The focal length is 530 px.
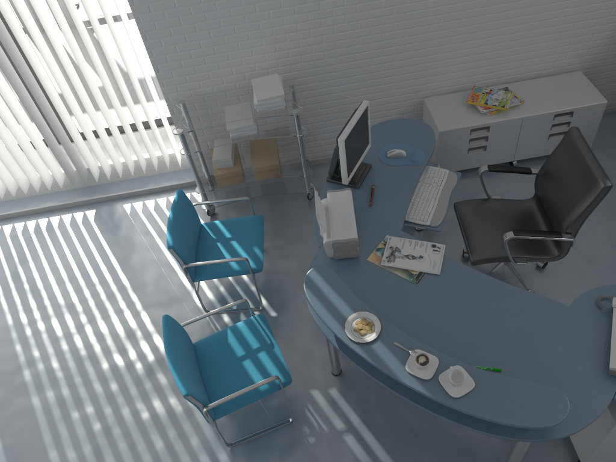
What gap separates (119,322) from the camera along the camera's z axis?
364 cm

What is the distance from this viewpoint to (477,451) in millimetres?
2817

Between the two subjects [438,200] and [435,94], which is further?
[435,94]

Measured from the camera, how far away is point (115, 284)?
3.88m

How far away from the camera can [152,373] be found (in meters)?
3.35

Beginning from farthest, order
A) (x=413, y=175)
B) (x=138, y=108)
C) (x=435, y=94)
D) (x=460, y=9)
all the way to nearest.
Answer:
(x=138, y=108) → (x=435, y=94) → (x=460, y=9) → (x=413, y=175)

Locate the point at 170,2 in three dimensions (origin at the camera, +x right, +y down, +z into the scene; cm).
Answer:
(-87, -145, 339)

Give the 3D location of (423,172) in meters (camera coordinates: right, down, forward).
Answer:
(0.70, -0.35, 3.24)

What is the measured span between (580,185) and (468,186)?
50.1 inches

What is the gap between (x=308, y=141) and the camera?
171 inches

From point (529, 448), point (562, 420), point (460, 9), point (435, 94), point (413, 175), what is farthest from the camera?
point (435, 94)

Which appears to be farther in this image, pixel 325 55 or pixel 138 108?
pixel 138 108

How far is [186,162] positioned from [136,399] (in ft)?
6.90

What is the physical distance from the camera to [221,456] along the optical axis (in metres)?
2.96

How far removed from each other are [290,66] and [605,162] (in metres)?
2.52

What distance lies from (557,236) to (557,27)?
1847 millimetres

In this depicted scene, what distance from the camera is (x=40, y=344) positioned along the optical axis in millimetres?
3604

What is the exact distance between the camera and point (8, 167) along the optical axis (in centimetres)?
423

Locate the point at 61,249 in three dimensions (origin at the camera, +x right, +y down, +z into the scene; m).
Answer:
(-1.94, 0.14, 4.18)

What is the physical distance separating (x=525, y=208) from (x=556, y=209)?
34 cm

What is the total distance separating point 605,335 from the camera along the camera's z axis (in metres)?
2.35

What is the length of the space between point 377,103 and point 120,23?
80.8 inches

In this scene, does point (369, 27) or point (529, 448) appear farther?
point (369, 27)
